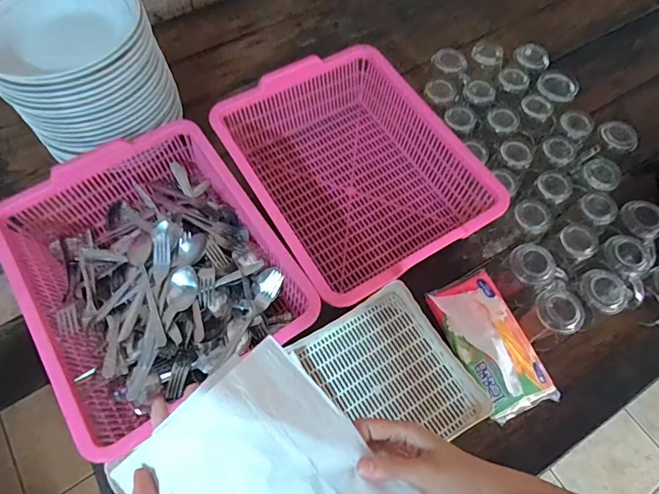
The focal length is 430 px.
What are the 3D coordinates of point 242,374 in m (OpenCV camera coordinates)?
(-0.061, 0.090, 0.305)

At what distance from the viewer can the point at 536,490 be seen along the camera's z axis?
32.4 cm

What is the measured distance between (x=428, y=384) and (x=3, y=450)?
4.344 feet

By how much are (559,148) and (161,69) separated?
2.195ft

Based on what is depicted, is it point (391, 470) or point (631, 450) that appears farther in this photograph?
point (631, 450)

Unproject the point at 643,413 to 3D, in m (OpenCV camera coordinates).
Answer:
(0.950, 0.504, 1.262)

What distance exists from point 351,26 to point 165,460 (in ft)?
3.042

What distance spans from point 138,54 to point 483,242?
2.057 feet

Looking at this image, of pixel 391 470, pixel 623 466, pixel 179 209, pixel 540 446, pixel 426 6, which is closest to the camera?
pixel 391 470

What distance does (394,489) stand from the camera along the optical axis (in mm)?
322

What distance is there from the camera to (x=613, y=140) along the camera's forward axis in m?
0.679

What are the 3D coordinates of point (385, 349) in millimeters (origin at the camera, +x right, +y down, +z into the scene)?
(82, 150, 625)

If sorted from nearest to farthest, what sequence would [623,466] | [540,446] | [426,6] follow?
[540,446], [426,6], [623,466]

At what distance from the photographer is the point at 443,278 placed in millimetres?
675

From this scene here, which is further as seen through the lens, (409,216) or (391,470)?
(409,216)

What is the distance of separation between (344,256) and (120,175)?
37.0cm

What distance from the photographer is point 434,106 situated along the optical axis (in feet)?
2.362

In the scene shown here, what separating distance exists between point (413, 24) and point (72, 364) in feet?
3.029

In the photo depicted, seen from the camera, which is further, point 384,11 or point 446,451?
point 384,11

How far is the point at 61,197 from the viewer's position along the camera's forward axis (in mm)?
664

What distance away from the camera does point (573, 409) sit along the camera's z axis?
1.914 ft

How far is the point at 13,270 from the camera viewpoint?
0.573m

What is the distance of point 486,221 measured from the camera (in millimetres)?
582
